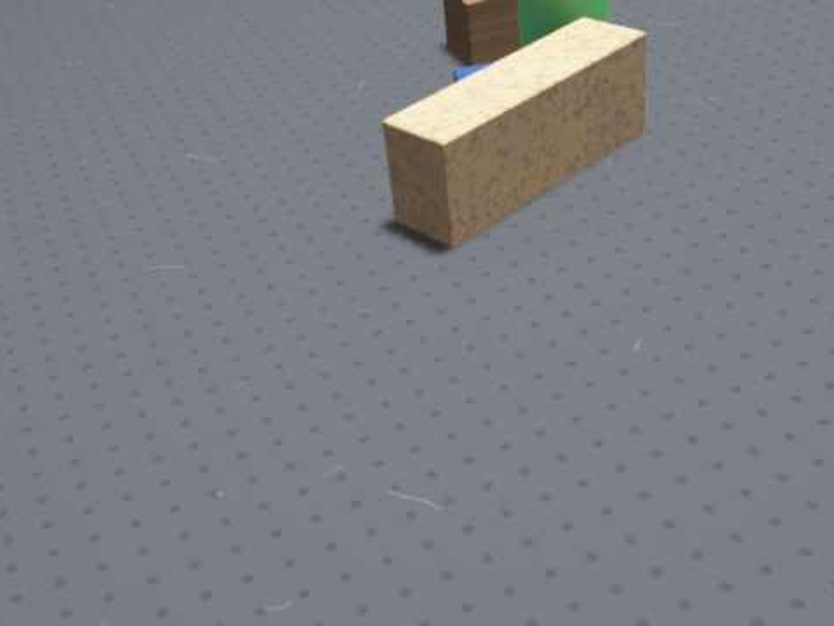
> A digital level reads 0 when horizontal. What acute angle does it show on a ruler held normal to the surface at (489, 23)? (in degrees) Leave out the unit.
0
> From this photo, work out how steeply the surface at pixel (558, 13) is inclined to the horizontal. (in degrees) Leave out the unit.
90
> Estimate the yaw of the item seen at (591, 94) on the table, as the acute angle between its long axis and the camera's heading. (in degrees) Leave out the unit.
51
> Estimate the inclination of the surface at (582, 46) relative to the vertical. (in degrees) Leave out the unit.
90
